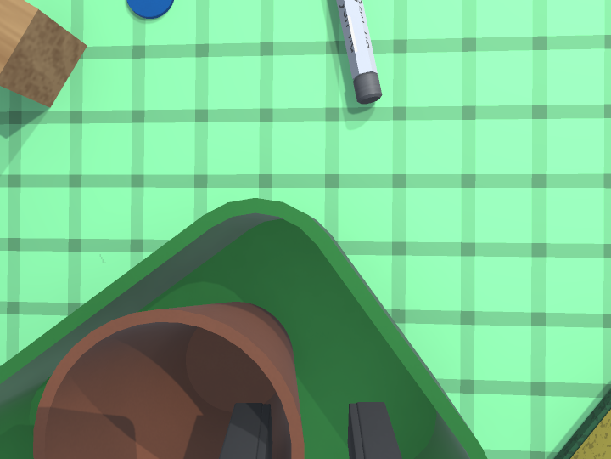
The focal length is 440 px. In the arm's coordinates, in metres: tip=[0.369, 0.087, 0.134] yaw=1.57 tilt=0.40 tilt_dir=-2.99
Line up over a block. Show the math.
Block: at (35, 52)
Where the gripper would land: (317, 367)
Gap right in the image ≈ -0.107 m
Gap up in the image ≈ 0.126 m
Image right, in the arm's axes = (cos(yaw), sin(yaw)) = (cos(1.57), sin(1.57)) = (0.001, 1.000)
Image up, in the arm's axes = (-sin(yaw), cos(yaw)) = (-1.000, 0.001)
Move = gap right · image right + gap up · image up = -0.107 · (0.001, 1.000) + 0.126 · (-1.000, 0.001) = (-0.126, -0.107) m
New position = tip + move = (0.369, 0.087) + (-0.126, -0.107) = (0.243, -0.020) m
Length of the move = √((-0.126)² + (-0.107)²) = 0.165 m
Lined up before the move (within 0.02 m)? 0.165 ≥ 0.02, so no
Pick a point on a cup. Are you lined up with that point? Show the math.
Cup: at (170, 386)
Where the gripper would land: (317, 367)
Gap right in the image ≈ -0.055 m
Gap up in the image ≈ -0.002 m
Image right, in the arm's axes = (cos(yaw), sin(yaw)) = (cos(1.57), sin(1.57)) = (0.001, 1.000)
Image up, in the arm's axes = (-sin(yaw), cos(yaw)) = (-1.000, 0.001)
Move = gap right · image right + gap up · image up = -0.055 · (0.001, 1.000) + (-0.002) · (-1.000, 0.001) = (0.002, -0.055) m
New position = tip + move = (0.369, 0.087) + (0.002, -0.055) = (0.371, 0.032) m
Length of the move = √(0.002² + (-0.055)²) = 0.055 m
Lined up (within 0.02 m)? 0.055 ≥ 0.02, so no
